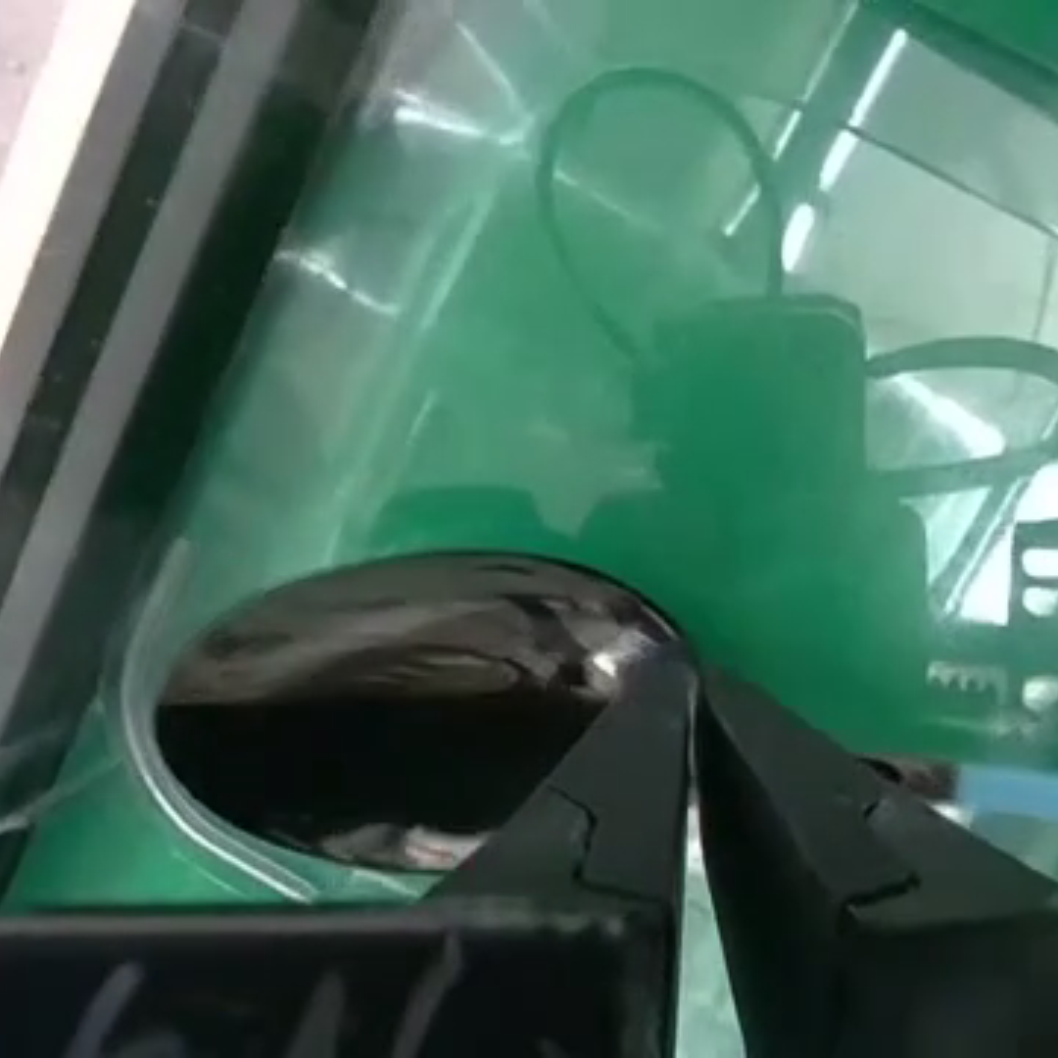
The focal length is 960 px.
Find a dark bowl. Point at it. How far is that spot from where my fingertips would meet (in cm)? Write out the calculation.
Where the fingertips would meet: pixel (690, 704), depth ~ 11.0 cm
Dark bowl: pixel (389, 692), depth ~ 11.6 cm
Forward = object depth - fingertip depth = 11.6 - 11.0 = 0.6 cm
Right of the fingertips ~ -3.6 cm
Down from the fingertips ~ 0.0 cm
Total distance = sqrt(forward**2 + right**2 + down**2) = sqrt(0.6**2 + (-3.6)**2 + 0.0**2) = 3.6 cm
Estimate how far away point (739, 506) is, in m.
0.12
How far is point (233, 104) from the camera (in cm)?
11.1
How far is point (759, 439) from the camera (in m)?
0.12
